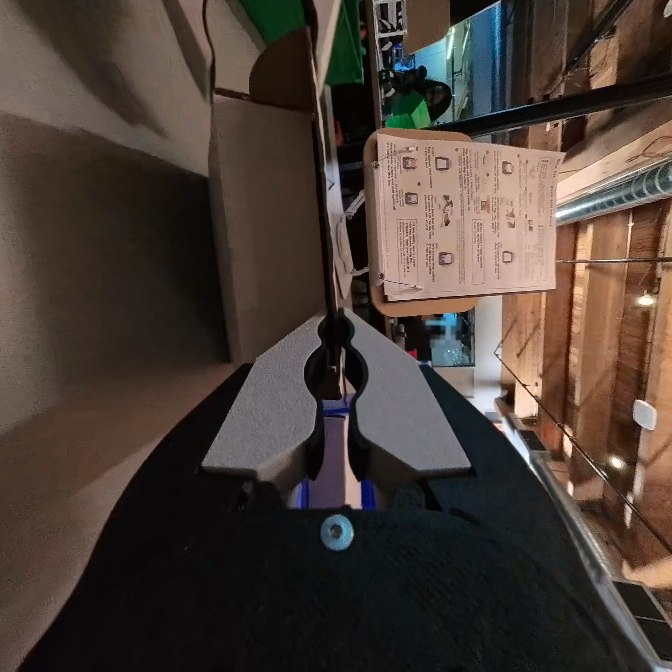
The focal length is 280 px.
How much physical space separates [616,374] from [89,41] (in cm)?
536.2

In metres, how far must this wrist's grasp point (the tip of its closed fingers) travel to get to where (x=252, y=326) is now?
0.05

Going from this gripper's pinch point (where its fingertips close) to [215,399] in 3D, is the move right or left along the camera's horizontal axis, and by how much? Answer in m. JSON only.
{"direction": "left", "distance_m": 0.034}

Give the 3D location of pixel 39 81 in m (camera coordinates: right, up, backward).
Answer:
(-0.133, 0.114, -0.126)

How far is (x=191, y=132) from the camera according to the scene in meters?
0.21

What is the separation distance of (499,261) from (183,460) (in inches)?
26.25

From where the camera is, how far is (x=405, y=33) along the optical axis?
4.984 feet

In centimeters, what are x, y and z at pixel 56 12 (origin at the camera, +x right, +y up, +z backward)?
(-13.2, 15.3, -13.3)

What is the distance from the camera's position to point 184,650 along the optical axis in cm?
3.8

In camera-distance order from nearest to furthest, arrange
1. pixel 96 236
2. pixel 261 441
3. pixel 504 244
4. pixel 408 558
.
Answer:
pixel 408 558
pixel 261 441
pixel 96 236
pixel 504 244

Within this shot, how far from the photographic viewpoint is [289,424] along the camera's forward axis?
0.07 metres

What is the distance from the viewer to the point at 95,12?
0.494 ft

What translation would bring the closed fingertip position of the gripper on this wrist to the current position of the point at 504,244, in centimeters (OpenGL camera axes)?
(34.9, 17.5, -43.3)

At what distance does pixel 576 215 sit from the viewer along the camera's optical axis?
3195mm

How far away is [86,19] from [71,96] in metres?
0.05

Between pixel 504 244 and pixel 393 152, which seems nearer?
pixel 393 152

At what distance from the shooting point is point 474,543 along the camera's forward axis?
1.90 inches

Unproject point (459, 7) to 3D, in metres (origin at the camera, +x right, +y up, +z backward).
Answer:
(0.610, 1.623, -1.394)

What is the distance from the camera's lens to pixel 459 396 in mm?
83

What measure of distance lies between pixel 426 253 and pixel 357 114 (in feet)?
5.80

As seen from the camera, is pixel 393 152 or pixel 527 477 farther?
pixel 393 152

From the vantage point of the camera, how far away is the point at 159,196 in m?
0.18

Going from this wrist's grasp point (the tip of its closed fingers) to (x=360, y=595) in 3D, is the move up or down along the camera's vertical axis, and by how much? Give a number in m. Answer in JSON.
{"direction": "down", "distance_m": 0.054}

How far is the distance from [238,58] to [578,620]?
421mm

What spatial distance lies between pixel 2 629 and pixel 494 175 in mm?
768

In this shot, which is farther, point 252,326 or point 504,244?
point 504,244

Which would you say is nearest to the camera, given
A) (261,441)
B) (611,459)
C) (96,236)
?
(261,441)
